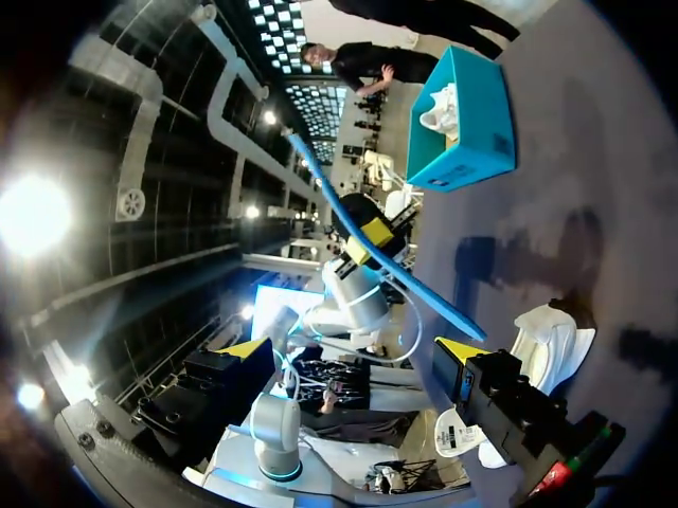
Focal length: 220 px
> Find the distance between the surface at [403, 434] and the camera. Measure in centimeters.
227.4
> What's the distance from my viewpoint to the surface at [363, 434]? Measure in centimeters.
230.5
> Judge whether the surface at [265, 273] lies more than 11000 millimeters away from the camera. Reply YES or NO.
NO
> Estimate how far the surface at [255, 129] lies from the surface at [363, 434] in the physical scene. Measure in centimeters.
738.7
